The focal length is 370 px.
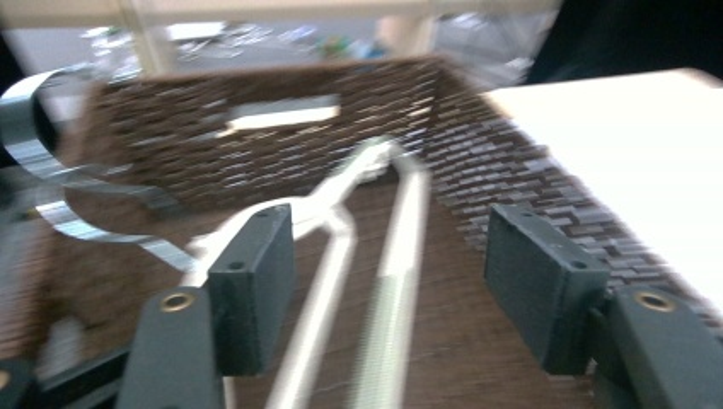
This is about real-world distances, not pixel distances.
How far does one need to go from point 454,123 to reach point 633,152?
5.45 inches

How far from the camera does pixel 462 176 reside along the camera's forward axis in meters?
0.327

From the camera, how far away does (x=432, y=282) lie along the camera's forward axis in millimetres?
299

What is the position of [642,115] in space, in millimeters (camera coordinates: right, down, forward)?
(221, -71, 289)

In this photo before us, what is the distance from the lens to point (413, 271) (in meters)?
0.314

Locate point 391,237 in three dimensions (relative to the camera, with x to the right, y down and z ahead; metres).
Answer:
(0.027, 0.030, 0.342)

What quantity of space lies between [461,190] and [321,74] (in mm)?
156

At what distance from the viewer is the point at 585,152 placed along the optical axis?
0.973ft

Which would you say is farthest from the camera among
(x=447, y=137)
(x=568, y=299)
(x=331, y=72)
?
(x=447, y=137)

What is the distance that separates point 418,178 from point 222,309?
0.302 m

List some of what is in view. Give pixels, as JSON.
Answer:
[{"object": "woven basket", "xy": [529, 179]}]

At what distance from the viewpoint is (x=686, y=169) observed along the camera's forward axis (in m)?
0.251

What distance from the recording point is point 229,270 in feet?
0.233

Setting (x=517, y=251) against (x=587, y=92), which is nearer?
(x=517, y=251)

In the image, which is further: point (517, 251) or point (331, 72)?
point (331, 72)

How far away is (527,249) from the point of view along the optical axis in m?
0.083

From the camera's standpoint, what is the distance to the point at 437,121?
34.6cm
